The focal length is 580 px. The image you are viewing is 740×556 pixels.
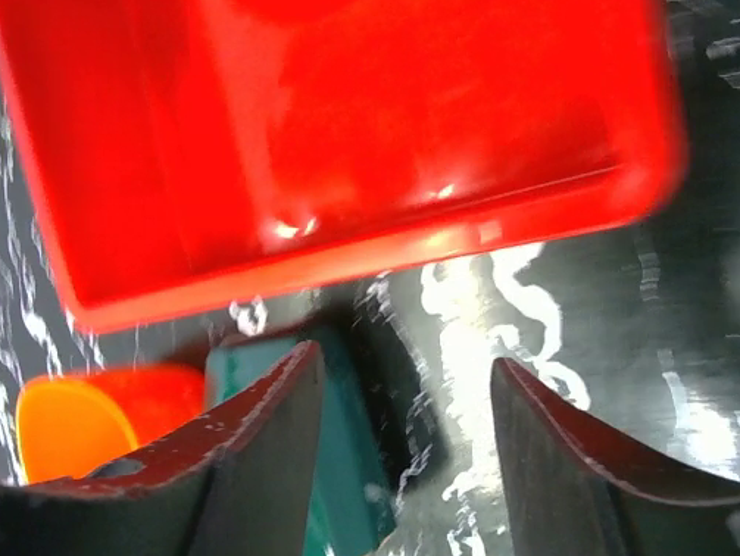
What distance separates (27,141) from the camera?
0.30m

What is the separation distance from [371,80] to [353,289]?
106mm

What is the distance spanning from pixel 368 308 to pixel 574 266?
0.11 meters

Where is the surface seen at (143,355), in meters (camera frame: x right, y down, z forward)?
(-0.155, 0.053, 0.405)

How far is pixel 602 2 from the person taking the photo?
16.0 cm

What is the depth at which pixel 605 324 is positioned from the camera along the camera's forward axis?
0.25 metres

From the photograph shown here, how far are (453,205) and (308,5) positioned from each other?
12.5 centimetres

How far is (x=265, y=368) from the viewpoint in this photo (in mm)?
266

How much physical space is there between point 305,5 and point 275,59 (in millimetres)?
31

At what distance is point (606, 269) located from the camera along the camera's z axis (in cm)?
24.4

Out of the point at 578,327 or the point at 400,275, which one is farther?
the point at 400,275

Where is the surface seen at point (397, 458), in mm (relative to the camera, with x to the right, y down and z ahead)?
(16, 99, 314)

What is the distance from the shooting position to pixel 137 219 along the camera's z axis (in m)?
0.34

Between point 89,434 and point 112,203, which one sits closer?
point 112,203

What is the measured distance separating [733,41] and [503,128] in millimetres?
92

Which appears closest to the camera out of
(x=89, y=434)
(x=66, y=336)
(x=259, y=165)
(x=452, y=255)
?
(x=452, y=255)

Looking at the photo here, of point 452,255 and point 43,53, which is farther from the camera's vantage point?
point 43,53

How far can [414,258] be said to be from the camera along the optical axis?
7.95 inches

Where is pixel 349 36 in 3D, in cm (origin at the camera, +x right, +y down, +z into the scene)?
(-1.0, -11.7, 28.3)

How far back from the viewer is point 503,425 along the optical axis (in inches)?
4.85

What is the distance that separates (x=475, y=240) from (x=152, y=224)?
8.74 inches

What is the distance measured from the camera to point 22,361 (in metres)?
0.48

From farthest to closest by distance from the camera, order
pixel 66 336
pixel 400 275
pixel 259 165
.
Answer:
pixel 66 336 > pixel 259 165 > pixel 400 275
